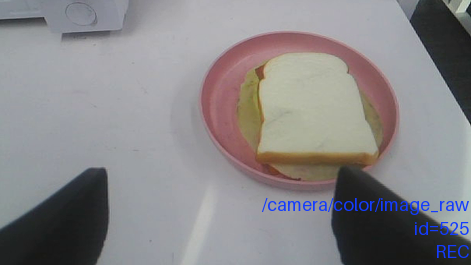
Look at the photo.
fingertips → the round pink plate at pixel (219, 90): 33 cm
